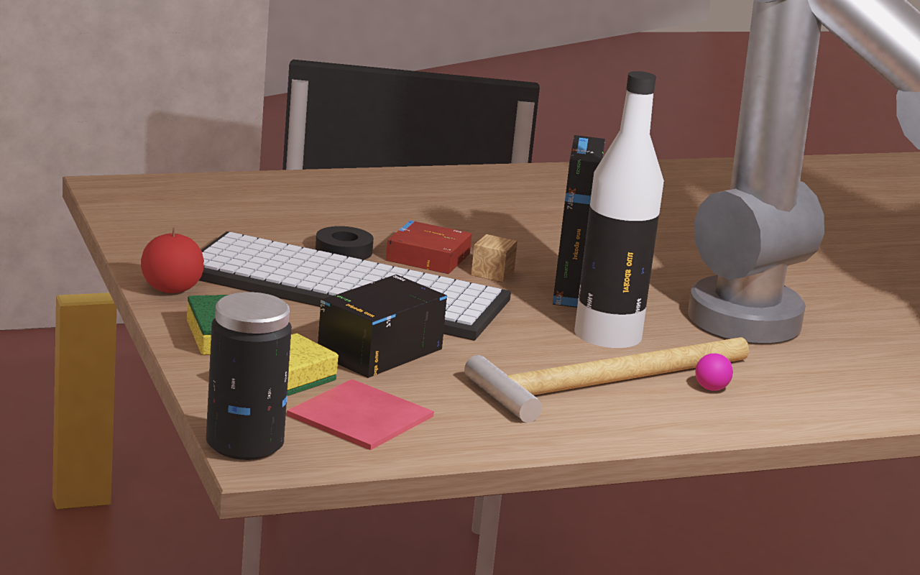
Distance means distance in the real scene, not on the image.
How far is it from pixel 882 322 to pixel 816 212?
184 mm

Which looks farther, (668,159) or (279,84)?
(279,84)

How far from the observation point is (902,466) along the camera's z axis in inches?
160.16

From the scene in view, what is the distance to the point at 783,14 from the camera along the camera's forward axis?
2.139 meters

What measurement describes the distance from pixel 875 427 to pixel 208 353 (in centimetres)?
69.8

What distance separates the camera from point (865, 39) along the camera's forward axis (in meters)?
2.122

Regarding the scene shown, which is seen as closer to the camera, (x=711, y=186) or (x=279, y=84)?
(x=711, y=186)

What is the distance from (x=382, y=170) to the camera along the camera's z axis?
2686 millimetres

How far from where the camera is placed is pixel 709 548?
12.059 ft

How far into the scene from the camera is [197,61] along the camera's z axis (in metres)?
4.187

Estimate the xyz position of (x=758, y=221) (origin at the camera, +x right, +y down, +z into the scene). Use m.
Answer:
(0.327, -0.073, 2.193)

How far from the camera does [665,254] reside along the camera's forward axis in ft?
8.165

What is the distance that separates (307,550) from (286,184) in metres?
1.110

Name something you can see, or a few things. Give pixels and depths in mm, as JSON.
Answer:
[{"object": "ball", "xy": [714, 371], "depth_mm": 2099}]

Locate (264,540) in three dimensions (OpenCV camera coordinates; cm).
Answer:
(-34.8, 45.0, 355.2)

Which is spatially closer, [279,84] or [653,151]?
[653,151]

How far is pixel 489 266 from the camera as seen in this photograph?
2.351m

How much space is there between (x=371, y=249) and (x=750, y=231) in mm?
466
